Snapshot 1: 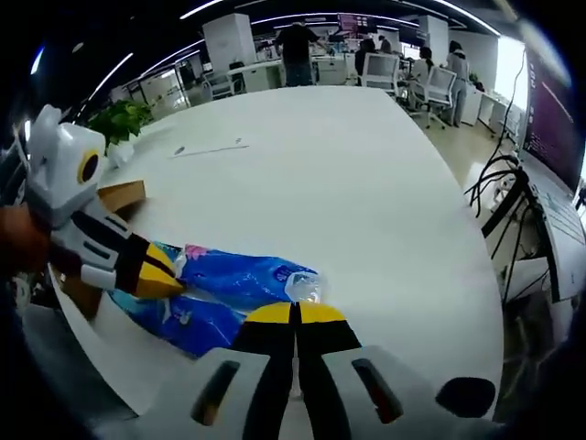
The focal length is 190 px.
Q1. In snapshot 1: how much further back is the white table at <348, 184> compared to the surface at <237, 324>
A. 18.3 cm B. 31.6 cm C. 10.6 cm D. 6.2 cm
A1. A

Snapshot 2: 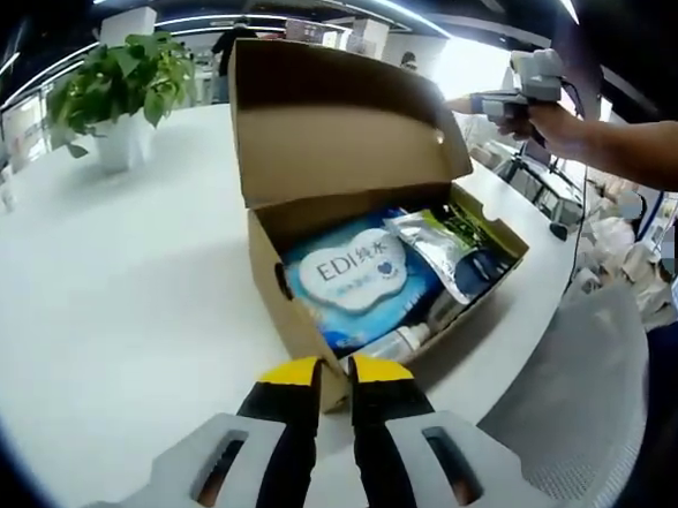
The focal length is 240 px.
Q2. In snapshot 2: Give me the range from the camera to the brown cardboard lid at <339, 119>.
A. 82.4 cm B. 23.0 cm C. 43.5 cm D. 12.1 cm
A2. B

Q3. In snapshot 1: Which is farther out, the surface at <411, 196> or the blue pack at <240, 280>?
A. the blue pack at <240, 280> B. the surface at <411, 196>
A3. B

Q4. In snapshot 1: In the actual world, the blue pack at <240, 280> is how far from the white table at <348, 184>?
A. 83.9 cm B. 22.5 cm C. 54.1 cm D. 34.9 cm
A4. B

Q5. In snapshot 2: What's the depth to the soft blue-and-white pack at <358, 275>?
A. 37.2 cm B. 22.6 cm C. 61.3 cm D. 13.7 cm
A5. B

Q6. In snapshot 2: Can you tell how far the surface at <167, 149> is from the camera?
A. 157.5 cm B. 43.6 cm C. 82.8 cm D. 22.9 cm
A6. B

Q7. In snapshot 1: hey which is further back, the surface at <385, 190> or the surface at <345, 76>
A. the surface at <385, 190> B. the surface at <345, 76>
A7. B

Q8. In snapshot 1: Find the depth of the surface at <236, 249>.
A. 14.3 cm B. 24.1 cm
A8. B

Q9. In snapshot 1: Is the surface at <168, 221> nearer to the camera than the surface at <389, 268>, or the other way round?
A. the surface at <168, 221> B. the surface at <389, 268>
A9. B

